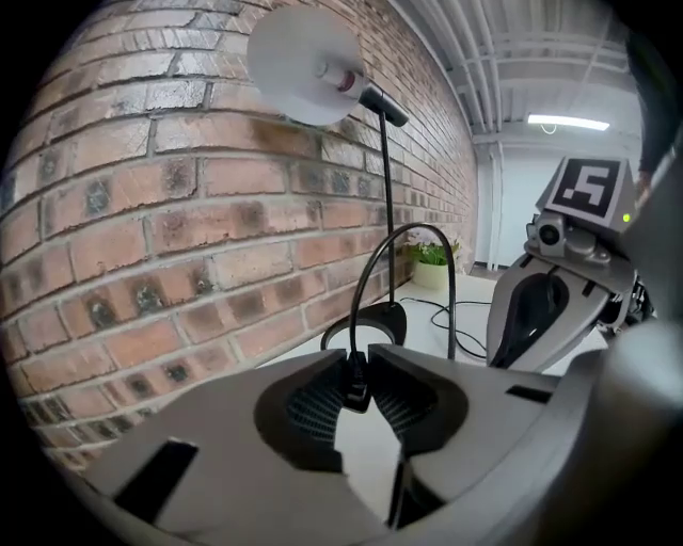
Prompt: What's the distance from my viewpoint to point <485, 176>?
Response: 239.2 centimeters.

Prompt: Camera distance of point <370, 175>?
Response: I'd estimate 33.4 centimeters.

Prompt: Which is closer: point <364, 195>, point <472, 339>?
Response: Point <472, 339>, by the look of it.

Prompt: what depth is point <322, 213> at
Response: About 26.7 centimeters from the camera.

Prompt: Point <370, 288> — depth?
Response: Close to 40.0 centimeters.

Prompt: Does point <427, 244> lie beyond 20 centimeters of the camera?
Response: Yes

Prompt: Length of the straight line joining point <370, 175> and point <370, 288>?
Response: That's roughly 26.9 centimeters.

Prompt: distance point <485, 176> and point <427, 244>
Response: Just about 355.8 centimeters.

